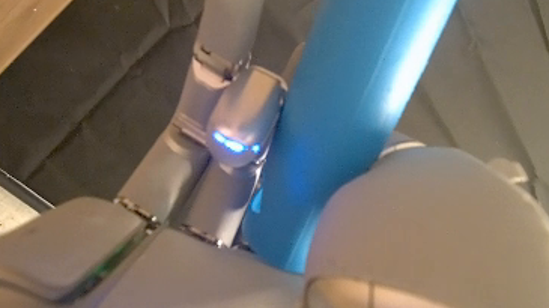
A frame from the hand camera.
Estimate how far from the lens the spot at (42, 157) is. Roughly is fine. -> 0.48 meters.
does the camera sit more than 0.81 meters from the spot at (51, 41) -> No.
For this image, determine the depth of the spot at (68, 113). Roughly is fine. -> 0.46 meters.
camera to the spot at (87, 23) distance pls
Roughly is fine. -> 0.42 meters.
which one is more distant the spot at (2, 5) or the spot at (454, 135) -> The spot at (454, 135).
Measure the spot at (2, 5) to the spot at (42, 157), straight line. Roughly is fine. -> 0.26 meters.
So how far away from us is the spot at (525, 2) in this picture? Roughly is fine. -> 0.46 meters.
